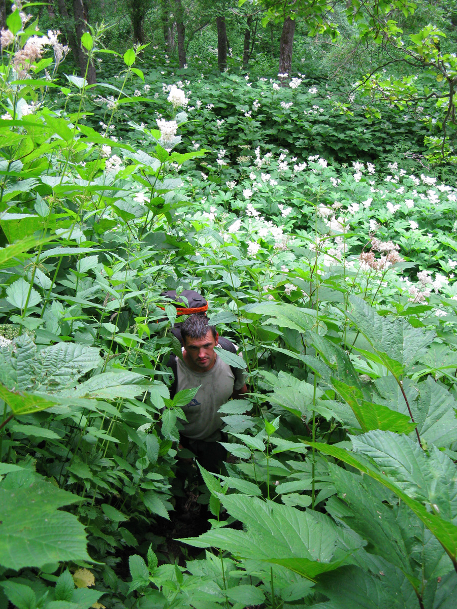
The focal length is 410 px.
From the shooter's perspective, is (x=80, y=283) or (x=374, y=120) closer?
(x=80, y=283)

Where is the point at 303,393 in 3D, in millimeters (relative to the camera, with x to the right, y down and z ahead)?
(330, 387, 1812)

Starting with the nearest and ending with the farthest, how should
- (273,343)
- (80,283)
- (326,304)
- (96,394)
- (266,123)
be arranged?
(96,394) → (80,283) → (273,343) → (326,304) → (266,123)

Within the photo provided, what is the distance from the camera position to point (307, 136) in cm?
1228

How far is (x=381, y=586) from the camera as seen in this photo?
0.77 meters

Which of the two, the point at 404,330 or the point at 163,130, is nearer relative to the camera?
the point at 404,330

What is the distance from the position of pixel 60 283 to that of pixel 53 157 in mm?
963

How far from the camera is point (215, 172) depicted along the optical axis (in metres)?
10.2

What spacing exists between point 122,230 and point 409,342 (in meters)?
2.13

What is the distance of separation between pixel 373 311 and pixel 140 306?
4.04 ft

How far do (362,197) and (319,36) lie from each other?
19.0m

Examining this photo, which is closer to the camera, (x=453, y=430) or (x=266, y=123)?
(x=453, y=430)

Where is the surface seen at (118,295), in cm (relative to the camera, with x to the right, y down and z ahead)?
(-46, -4, 175)

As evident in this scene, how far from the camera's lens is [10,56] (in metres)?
1.73

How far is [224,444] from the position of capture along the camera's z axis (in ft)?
5.78

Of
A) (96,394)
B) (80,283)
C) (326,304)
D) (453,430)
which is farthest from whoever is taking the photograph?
(326,304)

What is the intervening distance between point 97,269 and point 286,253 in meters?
2.69

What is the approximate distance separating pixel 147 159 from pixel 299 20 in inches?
825

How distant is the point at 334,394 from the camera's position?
52.4 inches

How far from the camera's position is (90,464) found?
5.33 ft

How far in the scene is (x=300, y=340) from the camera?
102 inches

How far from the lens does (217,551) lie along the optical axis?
267 cm

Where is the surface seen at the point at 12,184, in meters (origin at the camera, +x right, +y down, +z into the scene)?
(-0.91, -0.51, 1.76)
